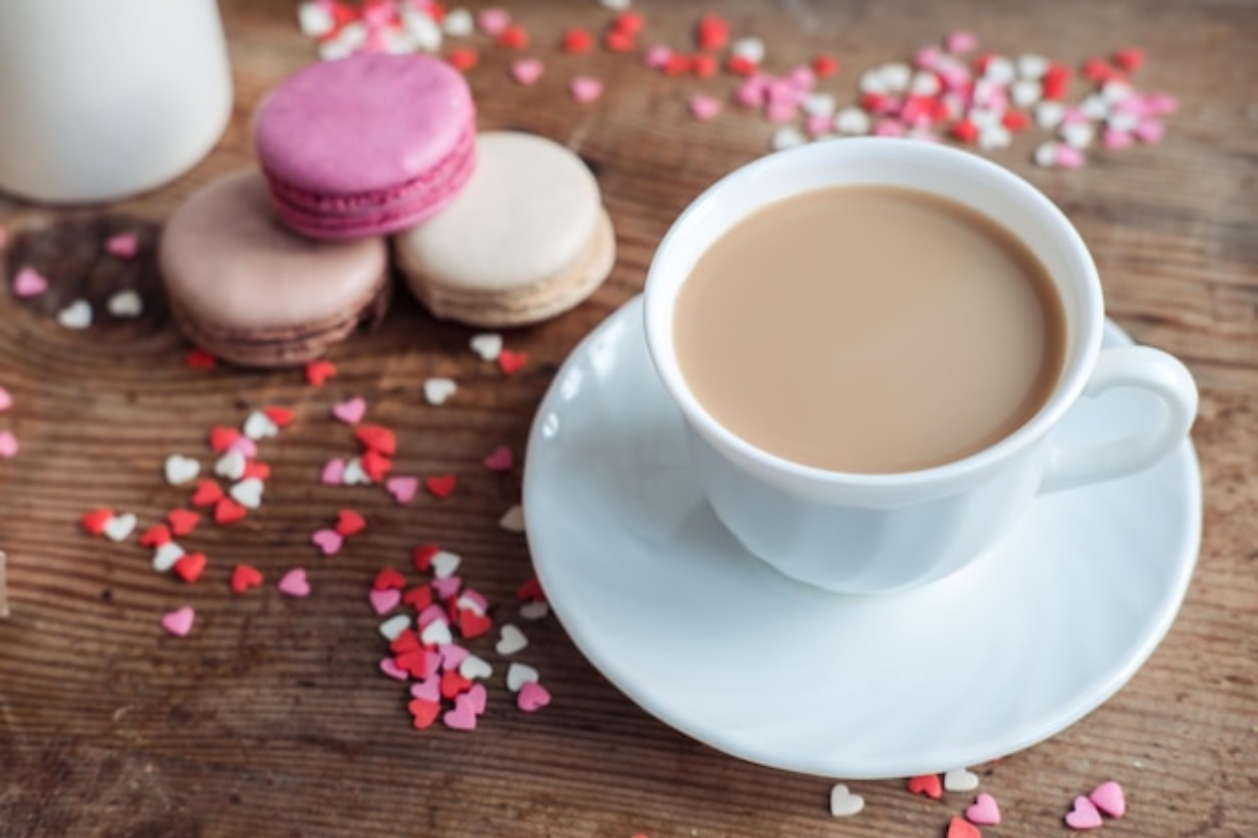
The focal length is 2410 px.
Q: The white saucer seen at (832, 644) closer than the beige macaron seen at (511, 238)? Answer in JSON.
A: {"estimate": true}
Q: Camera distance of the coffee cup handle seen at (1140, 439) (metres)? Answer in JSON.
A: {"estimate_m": 0.466}
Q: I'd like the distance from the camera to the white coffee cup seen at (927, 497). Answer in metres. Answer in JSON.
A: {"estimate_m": 0.447}
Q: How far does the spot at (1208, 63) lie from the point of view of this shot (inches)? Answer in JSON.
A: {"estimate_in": 24.1}
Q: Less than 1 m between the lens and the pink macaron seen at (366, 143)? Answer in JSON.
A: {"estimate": true}
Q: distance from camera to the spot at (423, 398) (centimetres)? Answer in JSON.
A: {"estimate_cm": 55.6}
